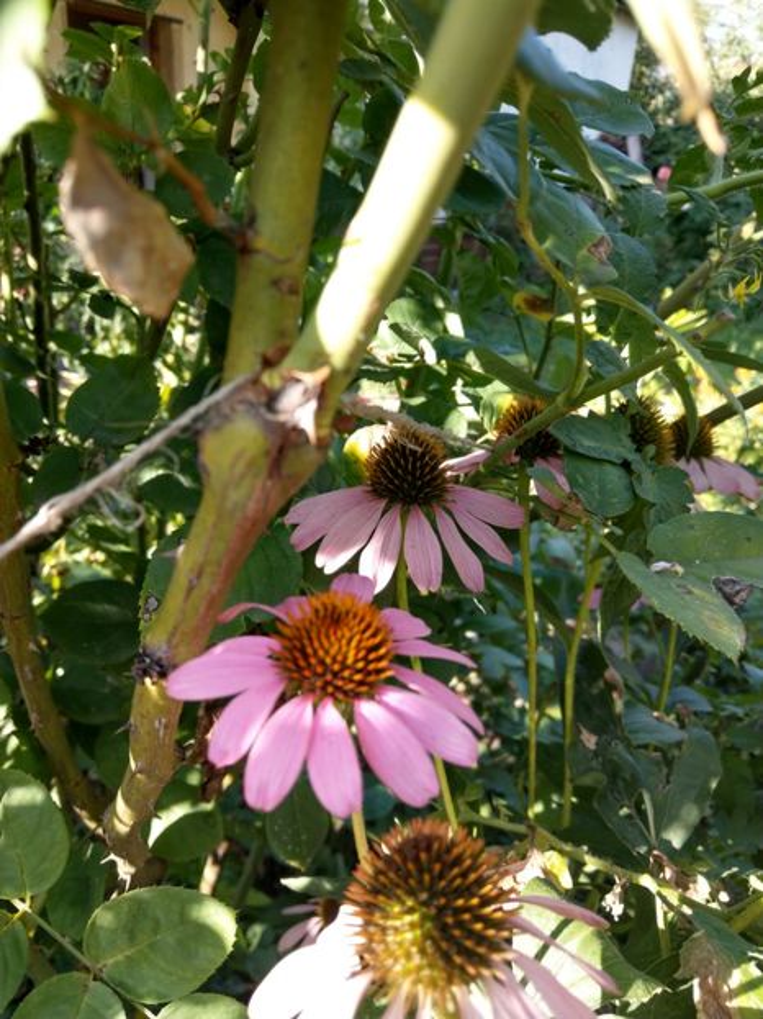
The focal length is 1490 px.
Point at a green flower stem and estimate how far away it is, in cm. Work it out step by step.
Location: (531, 643)
Edge pixels: (521, 466), (531, 819)
Size in pixels = sqrt((531 - 521)**2 + (819 - 466)**2) = 353 px
Real size ~ 14.4 cm
Depth = focal length * real size / size in pixels = 1490 * 14.4 / 353 = 60.8 cm
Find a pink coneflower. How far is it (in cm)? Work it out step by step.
Location: (328, 698)
Edge pixels: (167, 682), (478, 721)
Size in pixels = sqrt((478 - 167)**2 + (721 - 682)**2) = 313 px
Real size ~ 9.1 cm
Depth = focal length * real size / size in pixels = 1490 * 9.1 / 313 = 43.3 cm
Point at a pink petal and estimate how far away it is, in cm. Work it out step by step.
Location: (334, 764)
Edge pixels: (325, 700), (344, 816)
Size in pixels = sqrt((344 - 325)**2 + (816 - 700)**2) = 118 px
Real size ~ 3.3 cm
Depth = focal length * real size / size in pixels = 1490 * 3.3 / 118 = 41.7 cm
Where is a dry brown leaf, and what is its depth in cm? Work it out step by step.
Location: (121, 231)
Edge pixels: (71, 153), (171, 310)
Size in pixels = sqrt((171 - 71)**2 + (310 - 153)**2) = 186 px
Real size ~ 4.2 cm
Depth = focal length * real size / size in pixels = 1490 * 4.2 / 186 = 33.6 cm
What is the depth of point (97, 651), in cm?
65.5
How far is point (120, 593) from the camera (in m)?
0.685
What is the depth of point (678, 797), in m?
0.670
